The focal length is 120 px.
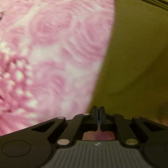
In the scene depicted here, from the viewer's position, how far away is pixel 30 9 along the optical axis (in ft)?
0.716

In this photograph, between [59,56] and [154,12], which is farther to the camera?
[154,12]

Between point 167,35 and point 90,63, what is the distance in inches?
7.73

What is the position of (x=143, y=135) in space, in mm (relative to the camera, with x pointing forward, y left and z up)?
(67, -39, -36)

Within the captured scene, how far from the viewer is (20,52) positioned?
0.193 meters

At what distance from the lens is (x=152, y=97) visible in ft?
0.576

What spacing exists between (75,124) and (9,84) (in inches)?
6.31

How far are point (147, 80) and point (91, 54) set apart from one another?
0.109 meters

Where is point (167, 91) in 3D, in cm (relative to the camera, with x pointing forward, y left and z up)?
(17.8, -15.3, -1.5)

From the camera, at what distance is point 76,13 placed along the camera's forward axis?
214 millimetres

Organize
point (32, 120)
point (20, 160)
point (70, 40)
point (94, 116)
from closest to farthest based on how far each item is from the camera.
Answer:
1. point (20, 160)
2. point (94, 116)
3. point (32, 120)
4. point (70, 40)

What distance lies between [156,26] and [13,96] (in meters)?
0.328

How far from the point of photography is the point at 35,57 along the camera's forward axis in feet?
0.624

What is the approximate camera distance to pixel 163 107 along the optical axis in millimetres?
171

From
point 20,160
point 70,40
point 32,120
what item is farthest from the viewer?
point 70,40

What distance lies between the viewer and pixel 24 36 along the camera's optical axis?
20.0 centimetres

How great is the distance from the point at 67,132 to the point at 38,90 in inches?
4.85

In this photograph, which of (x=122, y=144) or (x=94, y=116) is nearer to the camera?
(x=122, y=144)

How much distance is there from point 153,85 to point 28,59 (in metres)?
0.226

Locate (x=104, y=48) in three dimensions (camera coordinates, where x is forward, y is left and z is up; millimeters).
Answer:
(195, -35, 61)

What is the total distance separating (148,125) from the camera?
3.05 inches

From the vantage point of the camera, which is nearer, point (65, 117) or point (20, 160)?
point (20, 160)

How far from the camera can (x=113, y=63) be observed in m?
0.188
